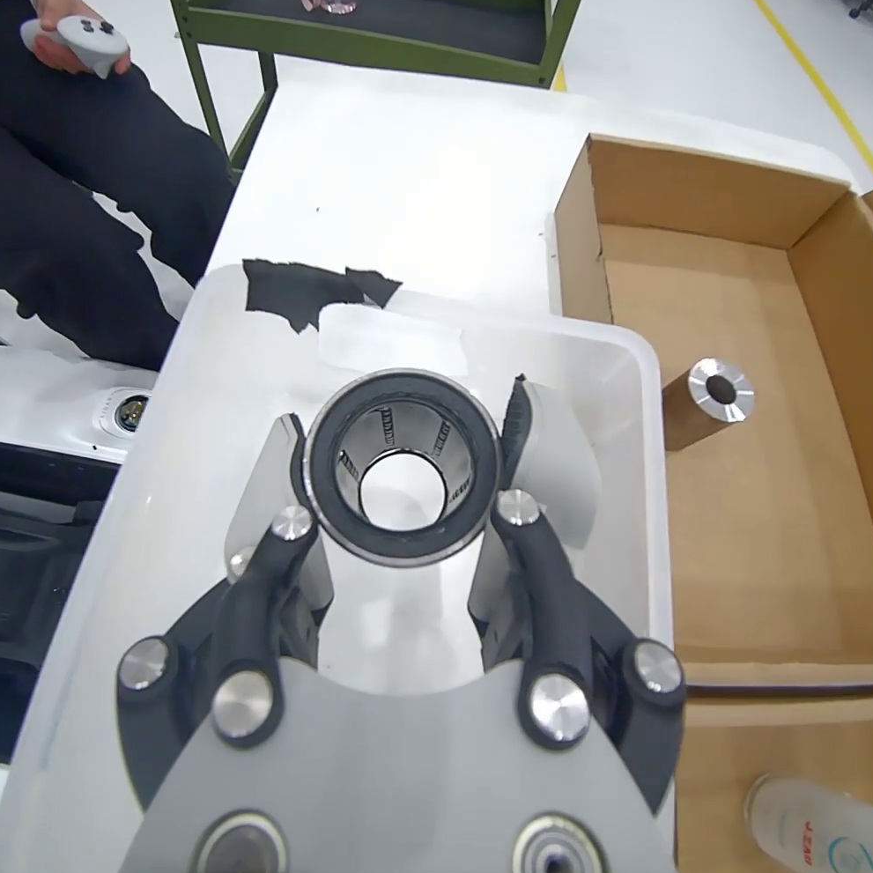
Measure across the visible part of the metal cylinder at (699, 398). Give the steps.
Actual span ≈ 3.6 cm
Opposite edges: (687, 371), (715, 431)
Span in pixels = √((715 - 687)² + (431 - 371)²) = 66 px
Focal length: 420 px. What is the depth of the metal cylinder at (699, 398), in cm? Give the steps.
Depth = focal length · actual span / span in pixels = 420 · 3.6 / 66 = 22.9 cm
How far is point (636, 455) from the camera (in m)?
0.16
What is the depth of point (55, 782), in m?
0.12
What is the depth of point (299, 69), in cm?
39.4
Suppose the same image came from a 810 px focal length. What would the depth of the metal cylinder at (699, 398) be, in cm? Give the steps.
Depth = focal length · actual span / span in pixels = 810 · 3.6 / 66 = 44.2 cm
